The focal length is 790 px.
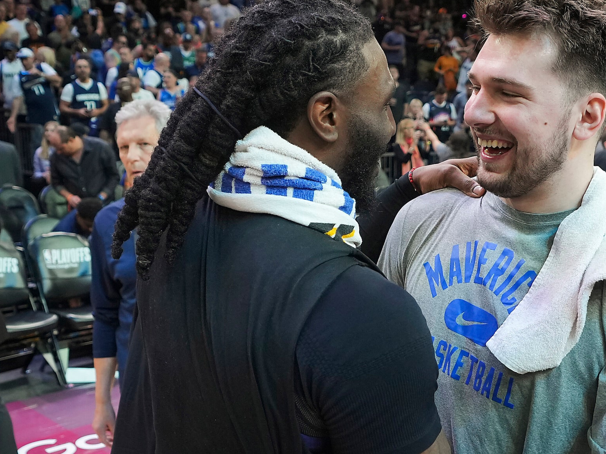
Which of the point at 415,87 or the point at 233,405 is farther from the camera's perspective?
the point at 415,87

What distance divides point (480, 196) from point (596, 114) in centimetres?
29

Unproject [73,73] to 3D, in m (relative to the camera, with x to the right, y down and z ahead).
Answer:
(-2.89, -1.94, 10.51)

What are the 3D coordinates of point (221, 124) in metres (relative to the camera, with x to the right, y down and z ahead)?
(-0.12, -0.15, 1.17)

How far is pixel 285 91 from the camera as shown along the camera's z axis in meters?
1.16

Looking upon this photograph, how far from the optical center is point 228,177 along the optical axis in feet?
3.82

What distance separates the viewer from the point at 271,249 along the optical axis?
42.7 inches

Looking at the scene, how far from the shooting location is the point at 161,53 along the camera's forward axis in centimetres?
1057

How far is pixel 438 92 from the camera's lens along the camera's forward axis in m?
11.3

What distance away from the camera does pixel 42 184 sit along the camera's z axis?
9.24m

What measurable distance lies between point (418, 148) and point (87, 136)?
3.61m

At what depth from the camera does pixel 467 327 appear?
1420mm

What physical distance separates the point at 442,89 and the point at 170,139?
35.8 ft

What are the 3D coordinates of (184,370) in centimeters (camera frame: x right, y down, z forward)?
(-17, 21, 116)

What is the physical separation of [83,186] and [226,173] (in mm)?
6472

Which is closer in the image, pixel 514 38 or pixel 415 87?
pixel 514 38

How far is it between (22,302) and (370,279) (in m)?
5.45

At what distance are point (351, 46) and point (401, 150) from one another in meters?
7.60

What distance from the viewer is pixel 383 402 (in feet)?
3.32

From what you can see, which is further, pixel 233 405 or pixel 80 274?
pixel 80 274

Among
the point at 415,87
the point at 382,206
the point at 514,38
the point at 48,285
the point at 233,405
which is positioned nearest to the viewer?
the point at 233,405

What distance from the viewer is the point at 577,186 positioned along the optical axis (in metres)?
1.41

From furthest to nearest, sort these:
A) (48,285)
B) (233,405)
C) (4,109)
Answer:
(4,109)
(48,285)
(233,405)
